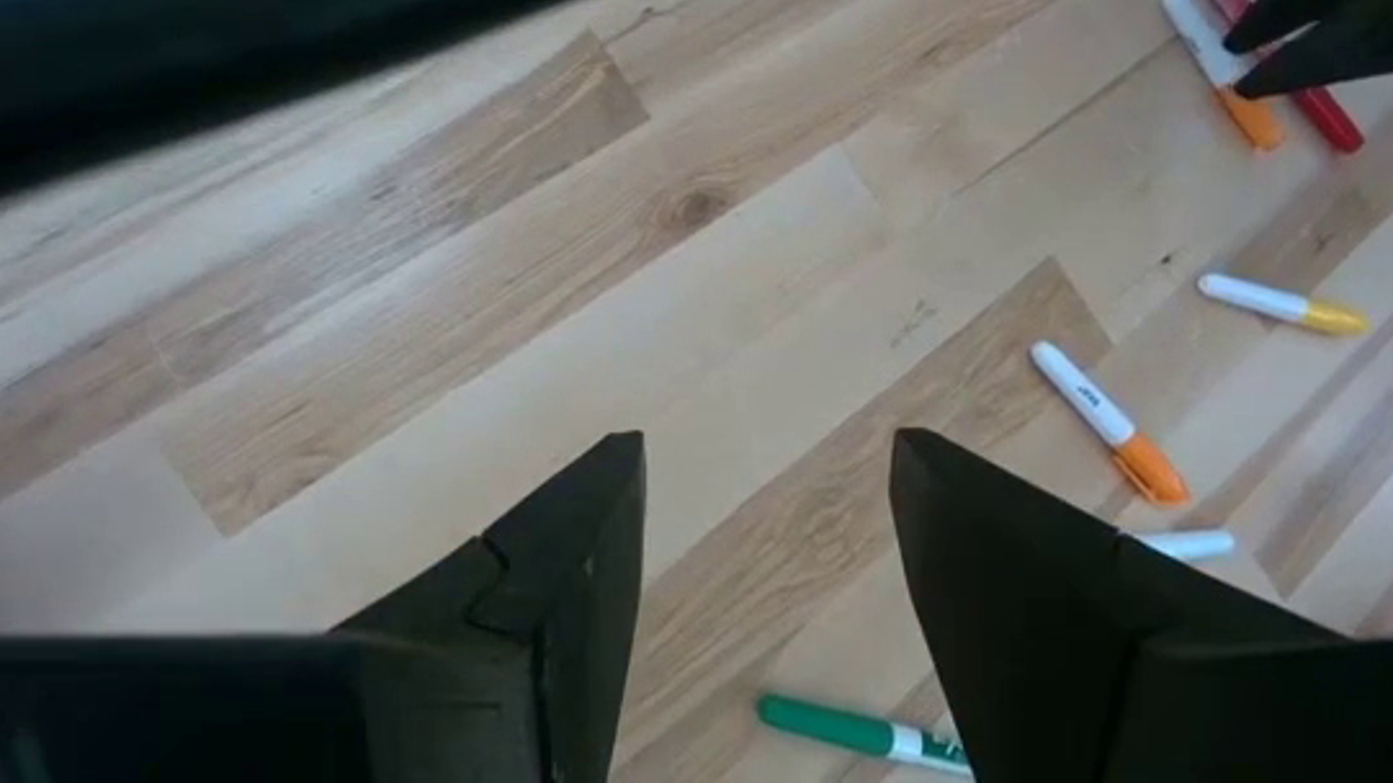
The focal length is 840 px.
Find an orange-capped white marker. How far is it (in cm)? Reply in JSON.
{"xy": [1139, 457], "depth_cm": 32.6}
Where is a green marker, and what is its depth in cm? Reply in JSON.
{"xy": [887, 740], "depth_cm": 28.0}
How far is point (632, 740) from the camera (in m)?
0.265
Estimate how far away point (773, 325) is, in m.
0.303
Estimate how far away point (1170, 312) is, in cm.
35.4
